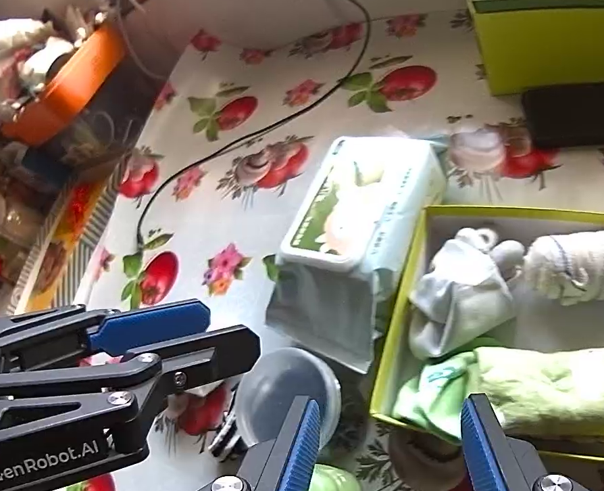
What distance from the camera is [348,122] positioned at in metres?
0.438

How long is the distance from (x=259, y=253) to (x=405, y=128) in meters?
0.186

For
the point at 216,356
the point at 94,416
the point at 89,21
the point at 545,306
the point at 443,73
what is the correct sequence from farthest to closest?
the point at 89,21 → the point at 443,73 → the point at 545,306 → the point at 216,356 → the point at 94,416

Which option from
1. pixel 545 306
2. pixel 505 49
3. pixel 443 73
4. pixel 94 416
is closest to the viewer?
pixel 94 416

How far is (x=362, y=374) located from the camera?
27.4 centimetres

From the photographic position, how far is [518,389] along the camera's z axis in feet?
0.586

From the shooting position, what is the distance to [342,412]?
0.896 feet

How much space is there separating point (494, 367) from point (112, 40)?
747 mm

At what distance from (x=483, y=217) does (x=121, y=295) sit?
1.391 ft

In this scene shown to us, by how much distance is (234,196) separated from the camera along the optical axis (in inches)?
18.23

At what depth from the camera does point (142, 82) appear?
70.2cm

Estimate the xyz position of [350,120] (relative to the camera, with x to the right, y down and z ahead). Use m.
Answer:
(0.048, -0.137, 0.439)

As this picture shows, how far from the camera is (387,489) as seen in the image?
0.232 metres

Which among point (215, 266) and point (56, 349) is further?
point (215, 266)

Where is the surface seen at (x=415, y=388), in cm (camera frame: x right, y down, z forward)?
(6.9, 8.8, 23.8)

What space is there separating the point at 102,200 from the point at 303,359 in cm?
50.7

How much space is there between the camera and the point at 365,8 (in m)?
0.513

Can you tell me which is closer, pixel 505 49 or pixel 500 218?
pixel 500 218

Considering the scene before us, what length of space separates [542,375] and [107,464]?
0.681 feet

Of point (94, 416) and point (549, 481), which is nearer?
point (549, 481)

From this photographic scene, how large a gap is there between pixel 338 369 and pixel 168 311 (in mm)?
142

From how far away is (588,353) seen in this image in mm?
188

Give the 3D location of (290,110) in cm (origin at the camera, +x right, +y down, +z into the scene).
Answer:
(-2.0, -17.0, 50.7)
